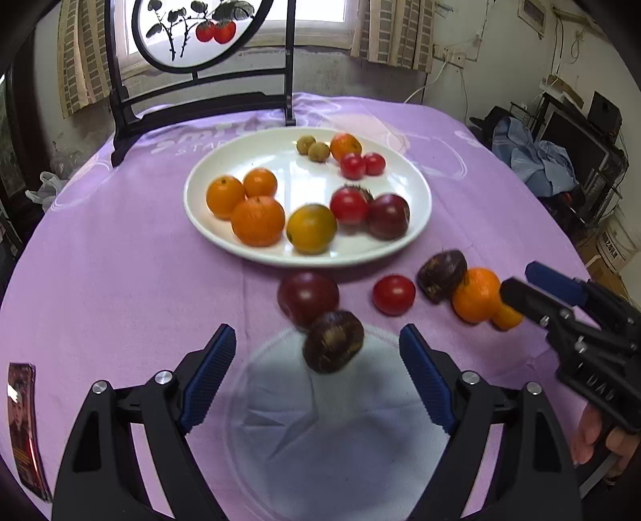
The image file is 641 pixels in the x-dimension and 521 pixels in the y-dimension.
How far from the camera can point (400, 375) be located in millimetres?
152

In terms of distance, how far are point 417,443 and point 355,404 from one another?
5.4 centimetres

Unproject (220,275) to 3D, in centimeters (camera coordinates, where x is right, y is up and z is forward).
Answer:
(-7.9, -1.0, 19.1)

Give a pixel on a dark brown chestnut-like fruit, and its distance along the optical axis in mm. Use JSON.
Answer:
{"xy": [333, 341], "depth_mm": 132}

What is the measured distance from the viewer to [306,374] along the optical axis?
0.494 feet

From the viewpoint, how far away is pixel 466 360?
15.7 cm

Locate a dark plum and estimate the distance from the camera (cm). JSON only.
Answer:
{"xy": [308, 297], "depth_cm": 14.9}

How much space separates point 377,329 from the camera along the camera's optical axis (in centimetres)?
17.3

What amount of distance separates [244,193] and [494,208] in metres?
0.323

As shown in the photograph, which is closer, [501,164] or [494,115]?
[501,164]

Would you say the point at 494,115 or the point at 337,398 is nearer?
the point at 337,398

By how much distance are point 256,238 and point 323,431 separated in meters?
0.146

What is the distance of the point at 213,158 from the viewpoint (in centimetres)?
25.8

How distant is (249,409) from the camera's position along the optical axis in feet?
0.436

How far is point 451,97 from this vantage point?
88.2cm

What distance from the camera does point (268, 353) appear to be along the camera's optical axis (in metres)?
0.158

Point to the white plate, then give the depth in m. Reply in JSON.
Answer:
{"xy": [224, 224], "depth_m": 0.214}

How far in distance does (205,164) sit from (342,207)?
0.173 meters

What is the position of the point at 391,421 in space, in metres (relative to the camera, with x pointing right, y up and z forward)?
(0.049, -0.102, 0.132)

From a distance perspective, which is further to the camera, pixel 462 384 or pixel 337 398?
pixel 337 398
